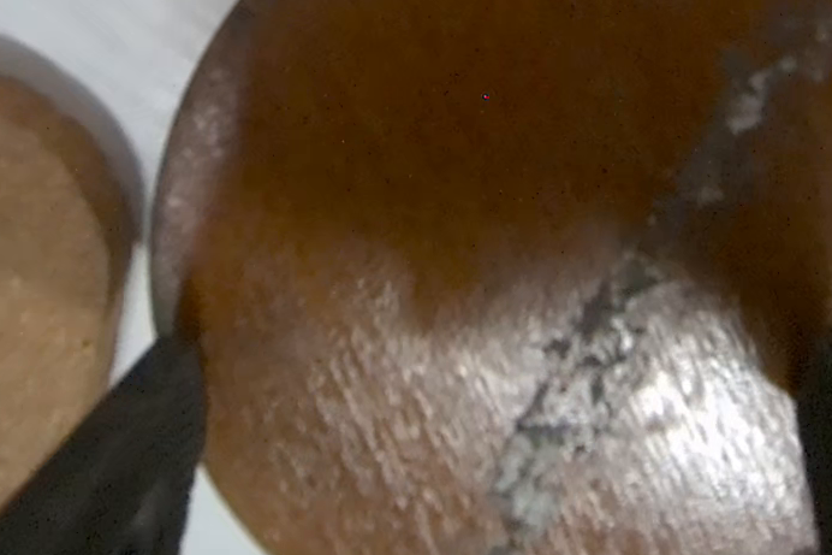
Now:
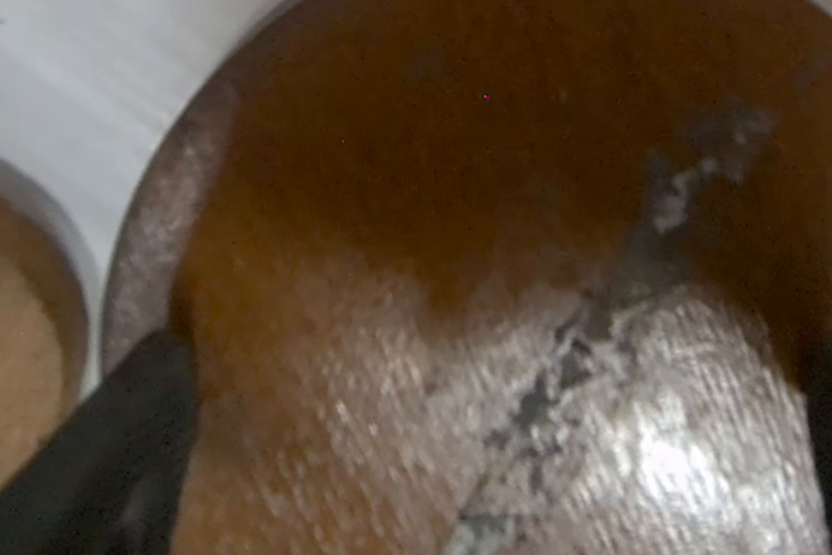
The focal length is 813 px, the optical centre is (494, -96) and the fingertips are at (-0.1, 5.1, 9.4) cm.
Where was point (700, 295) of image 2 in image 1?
[772, 200]
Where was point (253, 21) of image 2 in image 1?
out of view
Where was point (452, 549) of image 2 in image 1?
[509, 460]
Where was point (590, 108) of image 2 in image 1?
[666, 1]
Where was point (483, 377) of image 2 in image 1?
[548, 278]
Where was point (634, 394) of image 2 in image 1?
[700, 303]
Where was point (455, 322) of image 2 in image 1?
[517, 224]
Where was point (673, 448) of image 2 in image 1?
[739, 363]
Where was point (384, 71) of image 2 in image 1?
out of view
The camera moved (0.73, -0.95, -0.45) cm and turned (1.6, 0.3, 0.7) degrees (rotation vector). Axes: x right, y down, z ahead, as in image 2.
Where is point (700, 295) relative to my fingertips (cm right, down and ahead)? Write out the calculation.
Match in image 1: (772, 200)
Lens distortion: small
With the camera's turn undone = (772, 200) rotated by (-1.6, -0.3, -0.7) degrees = (774, 222)
Disparity in x = 774 - 700 = 74 px
Pixels from centre = 774 - 494 = 280 px
Depth = (focal length * move right - pixels from centre * move ahead) / disparity = (813 * 0.73 - 280 * (-0.45)) / 74 = (593.49 - (-126)) / 74 = 719.49 / 74 = 9.7 cm
Right of the camera ≈ 2.5 cm
Down from the camera ≈ 4.4 cm
Offset = (right, down, depth) - fingertips = (2.5, 4.4, 9.7) - (-0.1, 5.1, 9.4) = (2.6, -0.7, 0.3) cm
Would closing now pinch that exact spot? maybe
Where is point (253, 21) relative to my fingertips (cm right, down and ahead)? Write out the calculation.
Match in image 1: out of view, so can't triangulate
Estimated depth ≈ 10.1 cm
Right of the camera = (x - centre x) * depth / focal length = (253 - 494) * 10.1 / 813 = -3.0 cm
Down from the camera = (y - centre y) * depth / focal length = (21 - (-96)) * 10.1 / 813 = 1.5 cm
Offset = (right, down, depth) - fingertips = (-3.0, 1.5, 10.1) - (-0.1, 5.1, 9.4) = (-2.9, -3.6, 0.7) cm
Would closing now pinch that exact spot? no
